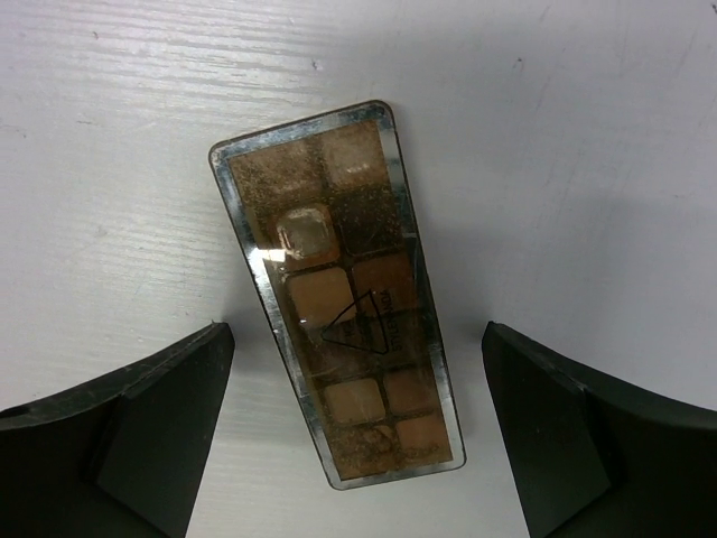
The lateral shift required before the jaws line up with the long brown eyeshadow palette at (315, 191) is 1.1 centimetres left.
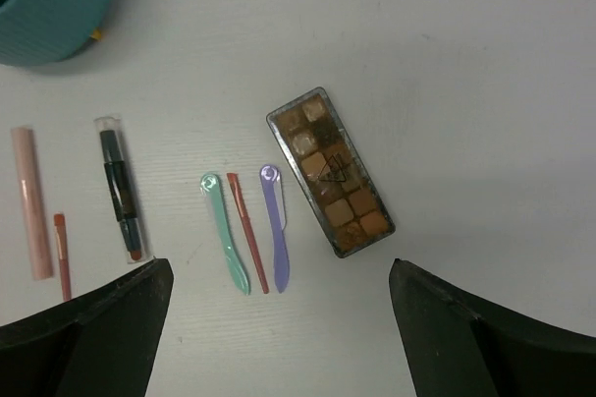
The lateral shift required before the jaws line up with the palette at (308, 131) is 2.3 centimetres right.
